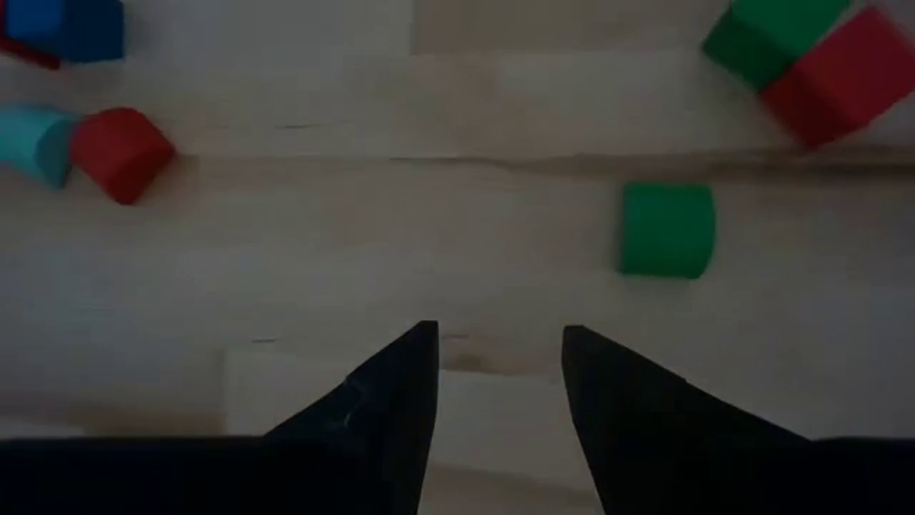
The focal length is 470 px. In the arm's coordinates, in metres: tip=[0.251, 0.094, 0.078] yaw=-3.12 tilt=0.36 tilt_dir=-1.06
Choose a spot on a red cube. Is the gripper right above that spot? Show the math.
Red cube: pixel (849, 79)
Going straight down, the gripper lands at: (524, 294)
Error right in the image ≈ 0.107 m
Error up in the image ≈ 0.076 m
Image right, in the arm's axes = (cos(yaw), sin(yaw)) = (cos(-3.12), sin(-3.12)) = (-1.000, -0.022)
Image up, in the arm's axes = (-sin(yaw), cos(yaw)) = (0.022, -1.000)
Move = error right × image right + error up × image up = 0.107 × (-1.000, -0.022) + 0.076 × (0.022, -1.000) = (-0.105, -0.078) m
Target = tip + move = (0.251, 0.094) + (-0.105, -0.078) = (0.146, 0.016) m
Distance to move = √((-0.105)² + (-0.078)²) = 0.131 m
Lined up (within 0.02 m)? 0.131 ≥ 0.02, so no
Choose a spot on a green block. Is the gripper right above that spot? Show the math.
Green block: pixel (767, 30)
Going straight down, the gripper lands at: (524, 294)
Error right in the image ≈ 0.082 m
Error up in the image ≈ 0.094 m
Image right, in the arm's axes = (cos(yaw), sin(yaw)) = (cos(-3.12), sin(-3.12)) = (-1.000, -0.022)
Image up, in the arm's axes = (-sin(yaw), cos(yaw)) = (0.022, -1.000)
Move = error right × image right + error up × image up = 0.082 × (-1.000, -0.022) + 0.094 × (0.022, -1.000) = (-0.080, -0.096) m
Target = tip + move = (0.251, 0.094) + (-0.080, -0.096) = (0.171, -0.002) m
Distance to move = √((-0.080)² + (-0.096)²) = 0.125 m
Lined up (within 0.02 m)? 0.125 ≥ 0.02, so no
